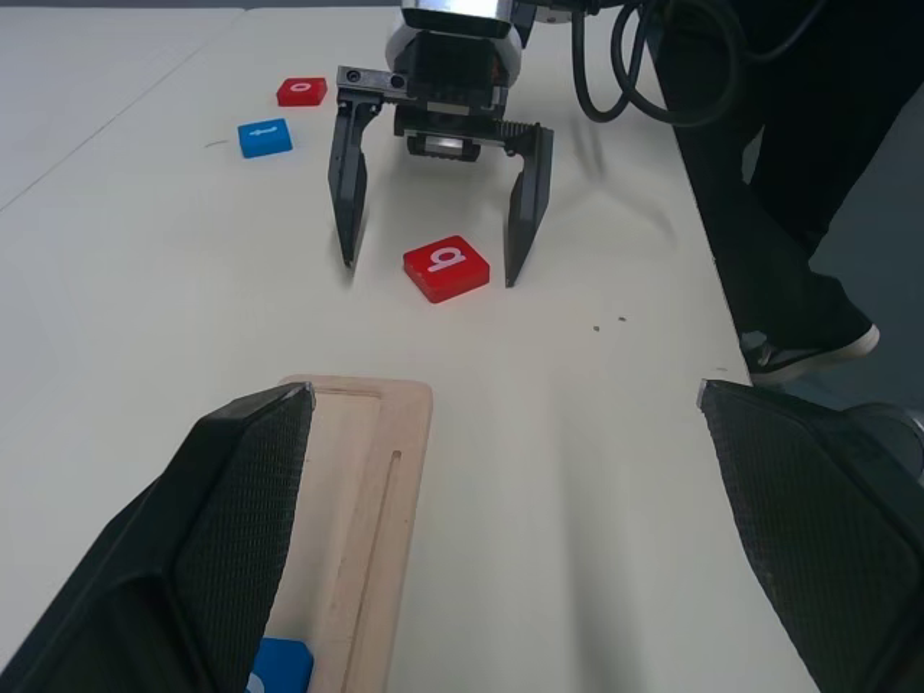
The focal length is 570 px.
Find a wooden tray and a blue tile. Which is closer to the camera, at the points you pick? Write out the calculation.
Wooden tray: pixel (338, 598), depth ≈ 17.5 cm
Blue tile: pixel (262, 137), depth ≈ 37.4 cm
Depths: 17.5 < 37.4
Closer to the camera: wooden tray
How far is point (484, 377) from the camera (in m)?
0.244
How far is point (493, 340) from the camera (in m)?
0.260
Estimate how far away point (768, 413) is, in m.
0.082
